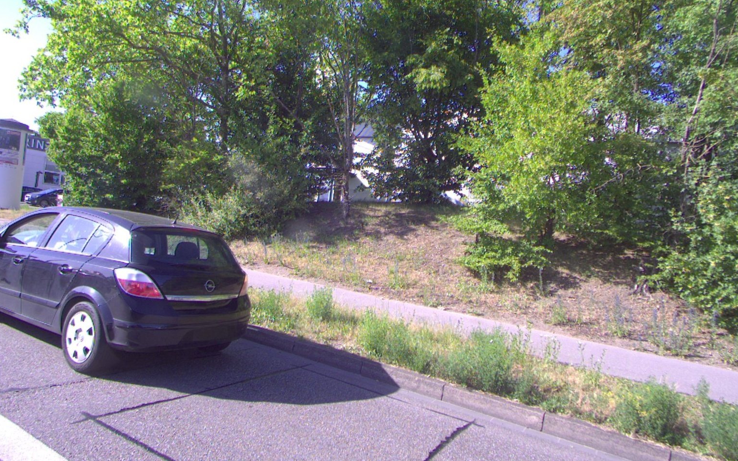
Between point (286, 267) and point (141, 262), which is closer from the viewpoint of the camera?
point (141, 262)

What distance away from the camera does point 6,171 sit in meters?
21.3

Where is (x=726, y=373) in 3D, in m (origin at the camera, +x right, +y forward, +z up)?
(5.07, 6.89, -1.96)

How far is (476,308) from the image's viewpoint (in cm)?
940

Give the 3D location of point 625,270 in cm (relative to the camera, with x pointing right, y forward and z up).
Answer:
(556, 1051, -84)

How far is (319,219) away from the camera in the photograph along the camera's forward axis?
50.4 feet

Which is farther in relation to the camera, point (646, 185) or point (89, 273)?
point (646, 185)

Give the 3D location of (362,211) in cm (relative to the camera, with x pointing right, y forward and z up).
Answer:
(-24, 1592, 60)

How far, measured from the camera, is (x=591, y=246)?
11714 millimetres

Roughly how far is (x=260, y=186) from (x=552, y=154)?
9.08 metres

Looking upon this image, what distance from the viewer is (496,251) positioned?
10905 mm

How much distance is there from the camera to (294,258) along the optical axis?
12.7 meters

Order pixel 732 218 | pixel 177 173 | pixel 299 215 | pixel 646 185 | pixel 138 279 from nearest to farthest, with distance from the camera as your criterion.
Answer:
pixel 138 279 < pixel 732 218 < pixel 646 185 < pixel 299 215 < pixel 177 173

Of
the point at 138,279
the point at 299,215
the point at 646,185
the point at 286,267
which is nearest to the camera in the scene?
the point at 138,279

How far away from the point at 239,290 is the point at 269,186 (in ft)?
36.0

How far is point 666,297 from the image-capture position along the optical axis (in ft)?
30.9

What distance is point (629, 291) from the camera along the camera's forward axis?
32.1ft

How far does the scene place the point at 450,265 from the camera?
11.5 meters

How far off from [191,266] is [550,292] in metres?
7.90

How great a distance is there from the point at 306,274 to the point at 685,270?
7.61m

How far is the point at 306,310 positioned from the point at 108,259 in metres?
3.70

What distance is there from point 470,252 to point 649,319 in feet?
12.5

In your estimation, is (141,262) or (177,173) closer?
(141,262)
